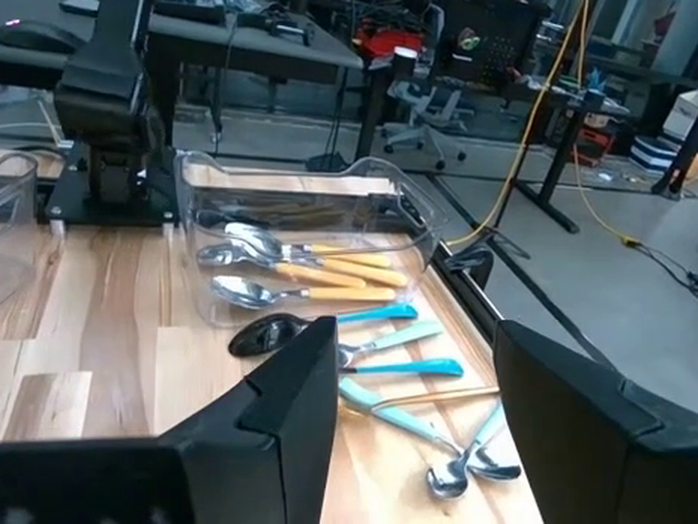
To shift the view from the gold handle located at 294,271 toward the light-blue handle located at 401,311, should the camera pan left or right? -> right
Which gripper side, right or left, should face away from the gold handle located at 294,271 for a sideways push, as the camera sees it? -> right
If this photo were rotated a full 360 degrees, would the silver spoon located at 239,290 end up to the left or right of the light-blue handle located at 401,311? -> left
If the robot turns its camera a little to the left, does the silver spoon located at 239,290 move toward the middle of the view? -> yes
